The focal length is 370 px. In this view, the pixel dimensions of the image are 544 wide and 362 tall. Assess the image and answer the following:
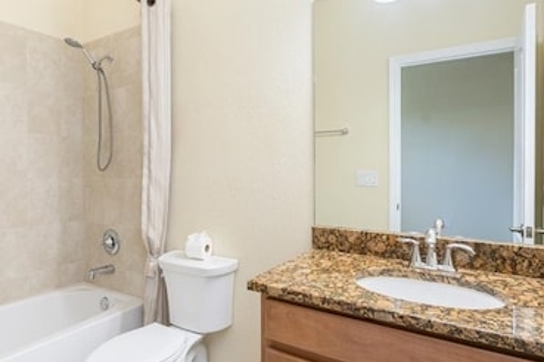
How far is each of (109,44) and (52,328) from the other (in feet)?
6.10

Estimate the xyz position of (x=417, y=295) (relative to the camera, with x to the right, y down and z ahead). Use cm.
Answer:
(48, 39, 132)

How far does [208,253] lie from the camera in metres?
1.86

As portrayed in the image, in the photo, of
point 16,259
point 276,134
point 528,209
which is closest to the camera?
point 528,209

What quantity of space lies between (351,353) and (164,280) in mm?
1209

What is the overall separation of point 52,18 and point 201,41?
1.16 meters

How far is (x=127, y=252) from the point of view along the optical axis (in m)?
2.27

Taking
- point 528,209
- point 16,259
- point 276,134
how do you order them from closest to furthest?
point 528,209, point 276,134, point 16,259

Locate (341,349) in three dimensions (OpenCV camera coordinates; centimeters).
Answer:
(19, 48, 109)

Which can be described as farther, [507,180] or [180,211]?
[180,211]

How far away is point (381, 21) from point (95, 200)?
206cm

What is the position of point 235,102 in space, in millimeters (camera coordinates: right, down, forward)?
(-199, -399, 1848)

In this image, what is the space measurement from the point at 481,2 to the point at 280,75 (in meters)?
0.80

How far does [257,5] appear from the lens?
1.77 m

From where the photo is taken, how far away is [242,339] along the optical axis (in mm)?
1887

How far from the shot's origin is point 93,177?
2439 mm

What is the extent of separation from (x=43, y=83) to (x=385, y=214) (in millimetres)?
2174

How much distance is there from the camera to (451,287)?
1.28 metres

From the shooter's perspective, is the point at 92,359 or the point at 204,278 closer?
the point at 92,359

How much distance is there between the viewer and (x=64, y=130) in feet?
7.68

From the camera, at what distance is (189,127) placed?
1999 mm

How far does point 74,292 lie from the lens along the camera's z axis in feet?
7.55

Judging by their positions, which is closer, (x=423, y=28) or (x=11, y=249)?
(x=423, y=28)
